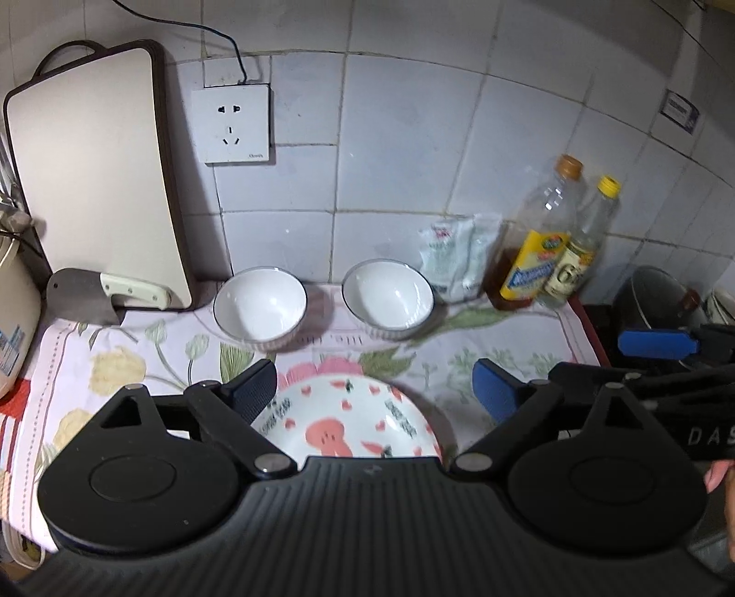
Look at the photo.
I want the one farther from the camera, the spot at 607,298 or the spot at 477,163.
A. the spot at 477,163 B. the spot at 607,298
B

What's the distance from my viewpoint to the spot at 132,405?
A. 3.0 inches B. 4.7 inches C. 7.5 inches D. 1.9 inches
A

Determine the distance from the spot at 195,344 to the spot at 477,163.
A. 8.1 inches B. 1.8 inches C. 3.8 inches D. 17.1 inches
D

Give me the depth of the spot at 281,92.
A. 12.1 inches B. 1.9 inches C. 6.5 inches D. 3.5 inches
A

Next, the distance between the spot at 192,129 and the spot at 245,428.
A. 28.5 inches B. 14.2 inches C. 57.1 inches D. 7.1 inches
B

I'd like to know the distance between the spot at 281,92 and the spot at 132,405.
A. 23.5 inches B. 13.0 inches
B

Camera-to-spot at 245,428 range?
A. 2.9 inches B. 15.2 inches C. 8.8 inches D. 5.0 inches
A

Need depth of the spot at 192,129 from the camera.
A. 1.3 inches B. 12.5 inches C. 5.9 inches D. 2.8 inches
B

